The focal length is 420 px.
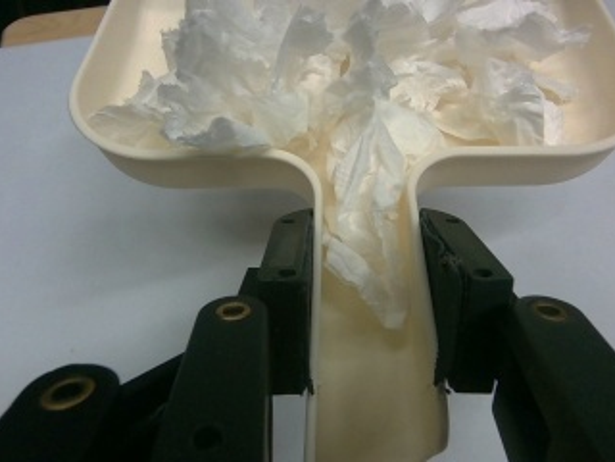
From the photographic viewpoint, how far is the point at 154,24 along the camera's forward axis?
0.563 feet

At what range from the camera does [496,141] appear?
11.8cm

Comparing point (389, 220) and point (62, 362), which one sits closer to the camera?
point (389, 220)

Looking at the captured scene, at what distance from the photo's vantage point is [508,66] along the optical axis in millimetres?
128

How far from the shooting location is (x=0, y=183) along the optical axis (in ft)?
0.787

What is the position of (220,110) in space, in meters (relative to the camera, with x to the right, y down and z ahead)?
(-0.025, -0.034, 0.120)

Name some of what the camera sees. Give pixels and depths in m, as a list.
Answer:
- dustpan (592,116): 0.122 m

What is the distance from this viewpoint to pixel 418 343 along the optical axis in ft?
0.280

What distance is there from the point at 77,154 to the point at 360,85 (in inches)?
7.95

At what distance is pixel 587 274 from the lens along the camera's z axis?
191 millimetres

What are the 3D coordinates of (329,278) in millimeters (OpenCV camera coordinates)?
(5, 11, 95)

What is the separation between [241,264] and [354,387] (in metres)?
0.124

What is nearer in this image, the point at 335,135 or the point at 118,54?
the point at 335,135

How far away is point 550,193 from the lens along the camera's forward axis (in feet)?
0.732

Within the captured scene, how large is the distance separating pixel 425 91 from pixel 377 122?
0.095ft

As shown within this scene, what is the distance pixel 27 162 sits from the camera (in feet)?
0.820

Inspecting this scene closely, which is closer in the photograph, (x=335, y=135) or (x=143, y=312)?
(x=335, y=135)
